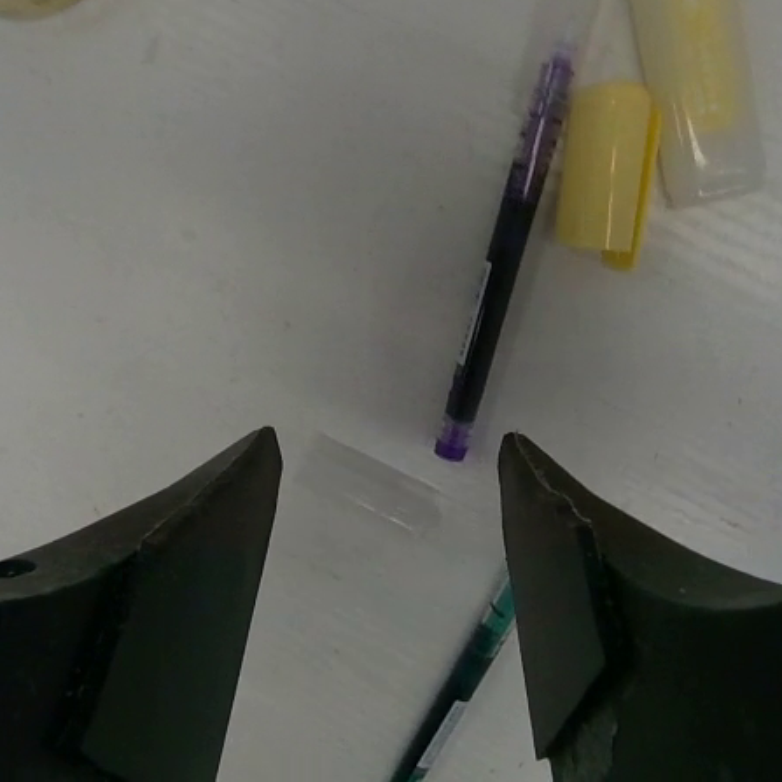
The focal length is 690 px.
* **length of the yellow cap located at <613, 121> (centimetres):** 3.9
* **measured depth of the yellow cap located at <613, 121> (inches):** 6.3
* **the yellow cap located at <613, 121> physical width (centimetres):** 2.1
